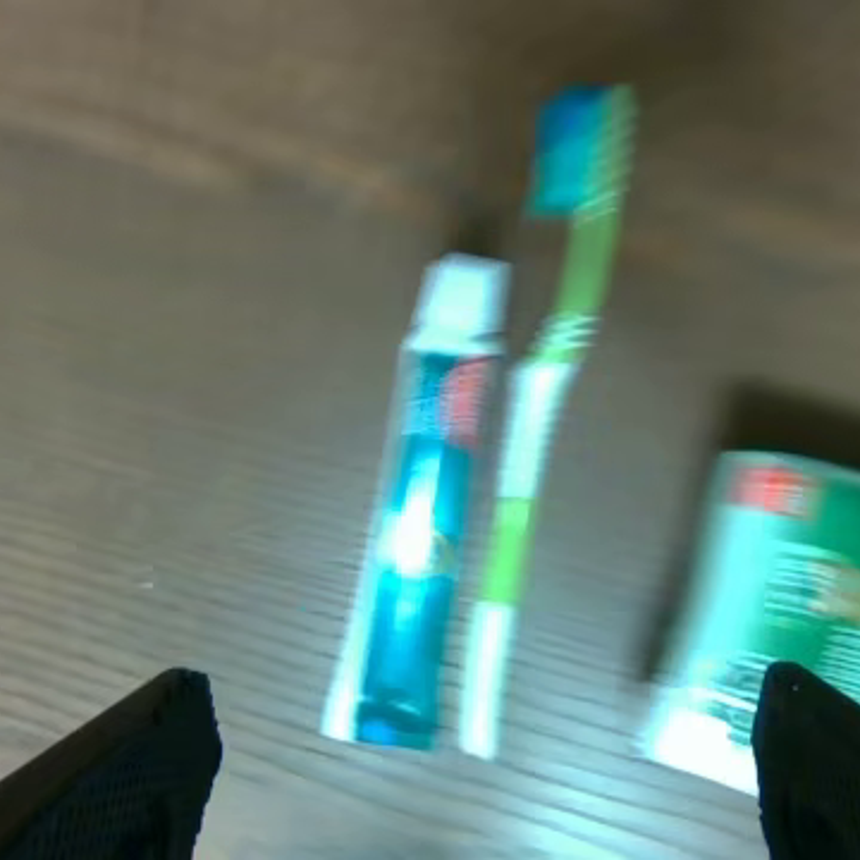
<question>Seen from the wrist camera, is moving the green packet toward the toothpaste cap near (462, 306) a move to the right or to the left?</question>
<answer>Left</answer>
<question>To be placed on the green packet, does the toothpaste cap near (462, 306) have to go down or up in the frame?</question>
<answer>Down</answer>
